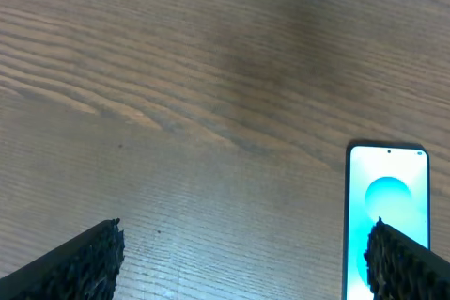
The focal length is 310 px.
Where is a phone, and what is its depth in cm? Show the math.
Location: (388, 179)
Opposite edges: (344, 219), (429, 221)
Size in pixels = sqrt((429 - 344)^2 + (221 - 219)^2) = 85 px
Physical size: about 7.9 cm
Depth = focal length * physical size / size in pixels = 310 * 7.9 / 85 = 28.8 cm
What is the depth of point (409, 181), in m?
0.28
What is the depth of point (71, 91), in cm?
29.1
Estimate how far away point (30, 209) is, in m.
0.27
